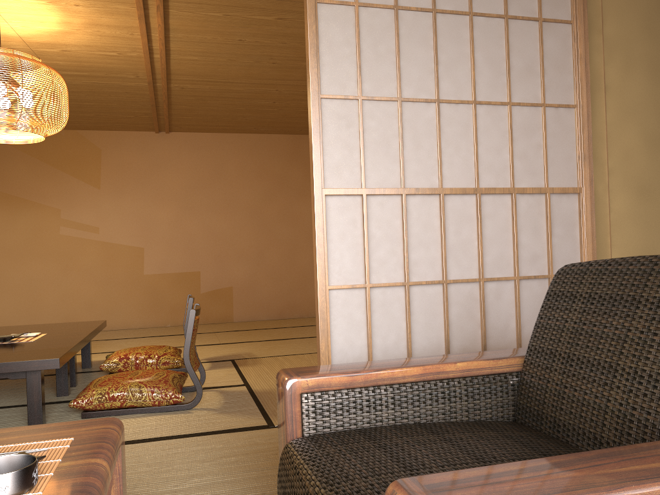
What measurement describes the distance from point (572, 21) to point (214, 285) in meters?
6.09

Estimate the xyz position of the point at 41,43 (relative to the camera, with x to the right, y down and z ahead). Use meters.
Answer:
(-2.18, -1.63, 4.32)

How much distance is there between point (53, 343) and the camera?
336cm

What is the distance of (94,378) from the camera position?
13.5ft

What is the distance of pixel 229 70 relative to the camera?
509 centimetres

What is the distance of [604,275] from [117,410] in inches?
102

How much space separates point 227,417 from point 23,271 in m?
5.14

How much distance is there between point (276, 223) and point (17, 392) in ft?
14.5

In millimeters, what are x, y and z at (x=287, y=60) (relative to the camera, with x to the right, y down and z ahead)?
(-362, -1697, 4897)

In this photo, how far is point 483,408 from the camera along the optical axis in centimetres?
142

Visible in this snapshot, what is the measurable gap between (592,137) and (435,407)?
1.18 meters

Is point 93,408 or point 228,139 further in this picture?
point 228,139

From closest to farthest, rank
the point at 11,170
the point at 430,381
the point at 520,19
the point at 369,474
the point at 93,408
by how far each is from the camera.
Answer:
the point at 369,474 → the point at 430,381 → the point at 520,19 → the point at 93,408 → the point at 11,170

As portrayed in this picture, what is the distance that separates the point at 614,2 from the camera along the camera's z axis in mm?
2098

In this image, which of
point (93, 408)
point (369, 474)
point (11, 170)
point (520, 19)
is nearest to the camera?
point (369, 474)

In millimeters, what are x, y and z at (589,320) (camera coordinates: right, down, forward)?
(567, 135, 1249)

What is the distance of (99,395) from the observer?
3.00m

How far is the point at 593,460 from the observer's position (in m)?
0.72

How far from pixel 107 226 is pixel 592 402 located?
22.6ft

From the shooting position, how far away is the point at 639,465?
2.27 feet

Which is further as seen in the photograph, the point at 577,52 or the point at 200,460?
the point at 200,460

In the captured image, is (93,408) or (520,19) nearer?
(520,19)

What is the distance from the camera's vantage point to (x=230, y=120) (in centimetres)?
690
